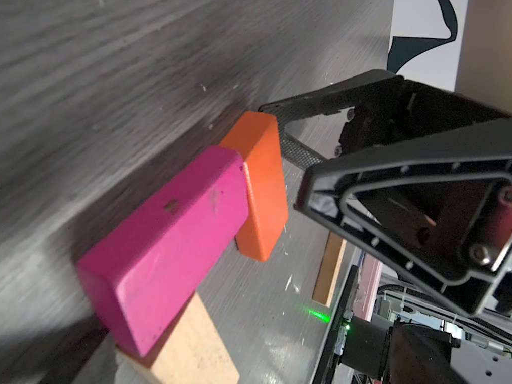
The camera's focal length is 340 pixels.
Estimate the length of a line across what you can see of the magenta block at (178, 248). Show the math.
Real size ≈ 2.9 cm
Edges: (138, 208), (205, 276)
Apparent size = √((205 − 138)² + (276 − 208)²) = 95 px
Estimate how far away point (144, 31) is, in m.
0.087
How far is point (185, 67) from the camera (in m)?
0.104
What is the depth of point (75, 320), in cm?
8.6
